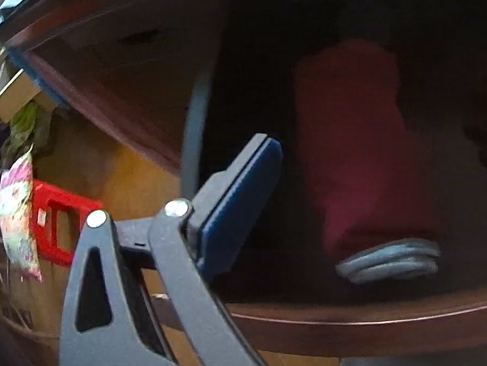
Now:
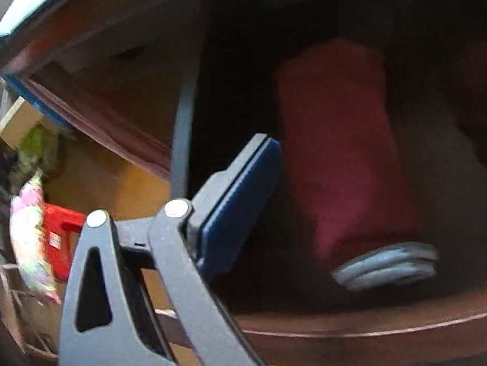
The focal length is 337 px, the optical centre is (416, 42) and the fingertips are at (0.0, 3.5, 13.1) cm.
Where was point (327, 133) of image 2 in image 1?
[341, 130]
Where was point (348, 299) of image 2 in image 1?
[352, 291]
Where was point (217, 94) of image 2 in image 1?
[231, 87]
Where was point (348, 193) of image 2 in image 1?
[358, 189]
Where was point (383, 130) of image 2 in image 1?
[396, 130]
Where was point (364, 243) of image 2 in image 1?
[371, 237]
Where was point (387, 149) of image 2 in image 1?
[399, 148]
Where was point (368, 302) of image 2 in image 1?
[371, 295]
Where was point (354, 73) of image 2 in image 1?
[371, 74]
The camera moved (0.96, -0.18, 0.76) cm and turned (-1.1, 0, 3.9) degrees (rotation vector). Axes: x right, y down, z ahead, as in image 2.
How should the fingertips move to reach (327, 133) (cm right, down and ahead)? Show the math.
Same point in image 1: (341, 130)
Lens distortion: small
Without the rotation = (341, 130) rotated by (1.1, 0, -3.9) degrees = (347, 128)
Disparity in x = 347 - 327 = 20 px
Pixels from centre = 347 - 416 = -69 px
Depth = (focal length · move right - pixels from centre · move ahead) / disparity = (337 · 0.96 - (-69) · 0.76) / 20 = (323.52 - (-52.44)) / 20 = 375.96 / 20 = 18.8 cm
Right of the camera ≈ -5.2 cm
Down from the camera ≈ 5.3 cm
From the fingertips = (right, down, depth) - fingertips = (-5.2, 5.3, 18.8) - (0.0, 3.5, 13.1) = (-5.2, 1.8, 5.7) cm
Between the fingers? no
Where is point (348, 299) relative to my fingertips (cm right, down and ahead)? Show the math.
Same point in image 1: (352, 291)
Lens distortion: too large to triangulate
Estimated depth ≈ 15.0 cm
Right of the camera ≈ -3.9 cm
Down from the camera ≈ 14.8 cm
From the fingertips = (right, down, depth) - fingertips = (-3.9, 14.8, 15.0) - (0.0, 3.5, 13.1) = (-3.9, 11.3, 1.9) cm
Between the fingers? no
